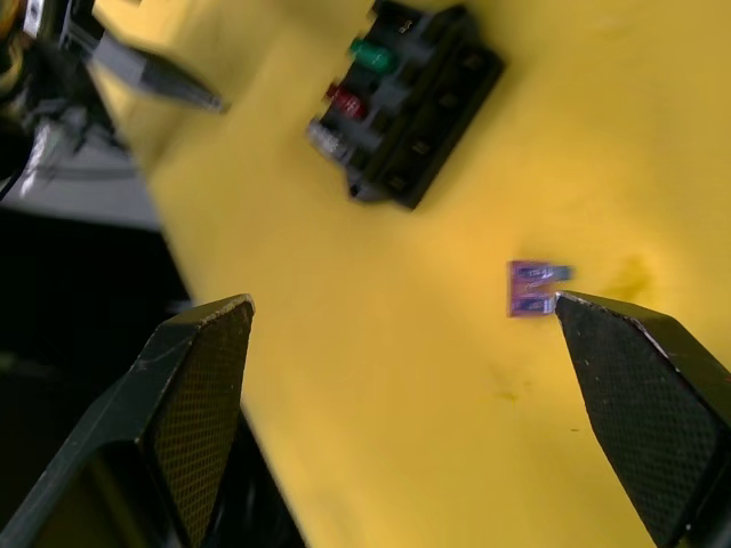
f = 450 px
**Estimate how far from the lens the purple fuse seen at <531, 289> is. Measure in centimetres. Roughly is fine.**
14 centimetres

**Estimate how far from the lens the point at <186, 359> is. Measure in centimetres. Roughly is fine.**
7 centimetres

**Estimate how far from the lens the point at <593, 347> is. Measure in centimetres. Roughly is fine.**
9 centimetres

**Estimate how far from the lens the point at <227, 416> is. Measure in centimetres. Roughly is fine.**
8 centimetres

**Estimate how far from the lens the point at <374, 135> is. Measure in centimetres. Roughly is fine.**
16 centimetres

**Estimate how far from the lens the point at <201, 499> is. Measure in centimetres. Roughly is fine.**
7 centimetres

